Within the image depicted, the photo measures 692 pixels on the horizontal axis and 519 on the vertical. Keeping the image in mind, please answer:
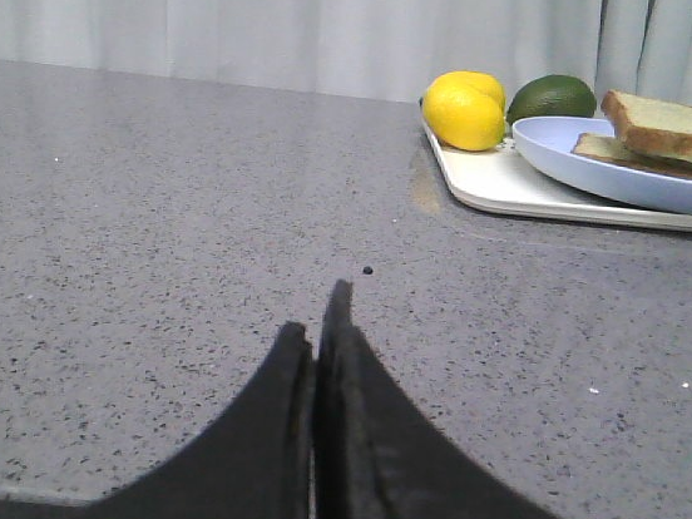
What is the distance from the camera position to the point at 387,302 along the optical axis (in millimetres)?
313

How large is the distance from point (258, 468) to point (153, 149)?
18.36 inches

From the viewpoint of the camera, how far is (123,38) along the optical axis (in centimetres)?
73.1

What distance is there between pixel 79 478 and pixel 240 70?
24.88 inches

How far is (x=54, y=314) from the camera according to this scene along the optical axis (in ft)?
0.899

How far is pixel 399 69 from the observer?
0.752m

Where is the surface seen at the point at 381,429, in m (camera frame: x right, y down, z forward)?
(0.005, 0.022, 0.082)

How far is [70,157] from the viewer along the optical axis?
1.516 ft

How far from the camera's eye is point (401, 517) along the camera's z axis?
0.205 feet

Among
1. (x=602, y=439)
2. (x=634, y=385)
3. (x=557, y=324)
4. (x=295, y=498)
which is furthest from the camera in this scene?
(x=557, y=324)

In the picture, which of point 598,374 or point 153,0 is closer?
point 598,374

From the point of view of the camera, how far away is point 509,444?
231mm

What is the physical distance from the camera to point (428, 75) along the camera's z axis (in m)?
0.757

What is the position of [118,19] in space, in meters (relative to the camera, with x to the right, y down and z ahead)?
(-0.273, -0.288, 0.721)

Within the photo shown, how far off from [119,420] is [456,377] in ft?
0.440

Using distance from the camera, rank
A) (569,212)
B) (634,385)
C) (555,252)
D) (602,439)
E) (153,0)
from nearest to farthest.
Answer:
(602,439), (634,385), (555,252), (569,212), (153,0)

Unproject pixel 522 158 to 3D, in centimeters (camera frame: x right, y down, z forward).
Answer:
(16.4, -9.4, 57.6)

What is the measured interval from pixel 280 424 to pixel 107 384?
0.177m

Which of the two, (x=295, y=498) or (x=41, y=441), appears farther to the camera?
(x=41, y=441)

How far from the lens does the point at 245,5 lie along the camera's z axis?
713mm

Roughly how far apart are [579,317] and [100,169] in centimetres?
33.6

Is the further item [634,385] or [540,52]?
[540,52]

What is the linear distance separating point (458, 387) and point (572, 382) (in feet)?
0.170
